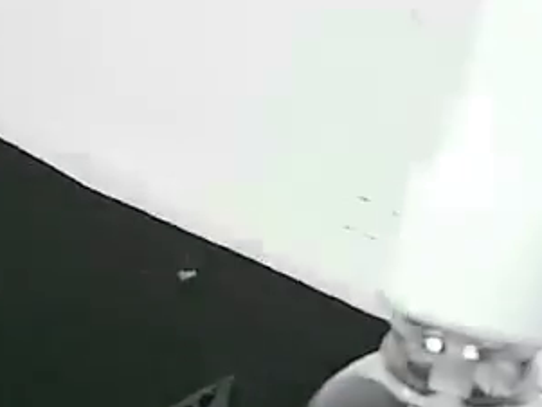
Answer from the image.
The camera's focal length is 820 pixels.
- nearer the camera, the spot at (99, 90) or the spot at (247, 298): The spot at (247, 298).
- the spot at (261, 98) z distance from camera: 336 millimeters.
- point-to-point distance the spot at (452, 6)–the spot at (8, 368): 186 millimeters.
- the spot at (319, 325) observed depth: 290 millimeters.
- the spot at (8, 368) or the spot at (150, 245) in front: The spot at (8, 368).
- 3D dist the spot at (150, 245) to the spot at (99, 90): 93 millimeters.
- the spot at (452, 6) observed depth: 280 millimeters.
